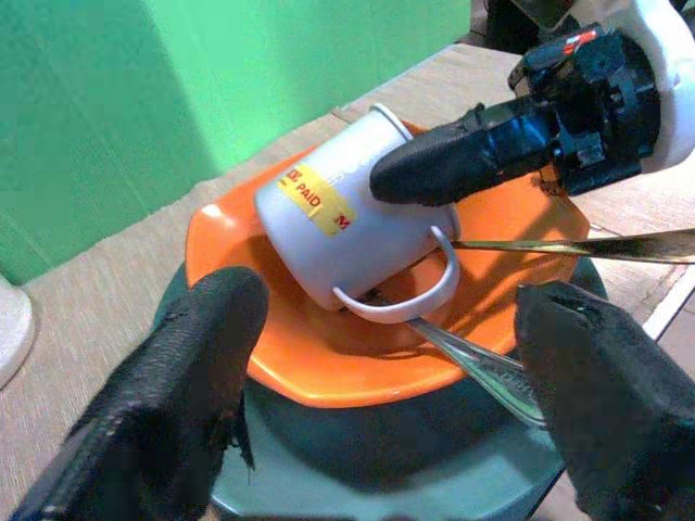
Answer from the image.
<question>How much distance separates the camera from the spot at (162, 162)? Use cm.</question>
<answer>Approximately 36.6 cm.</answer>
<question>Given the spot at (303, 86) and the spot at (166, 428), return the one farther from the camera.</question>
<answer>The spot at (303, 86).</answer>
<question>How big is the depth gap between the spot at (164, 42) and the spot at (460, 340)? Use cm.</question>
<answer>Approximately 15.9 cm.</answer>
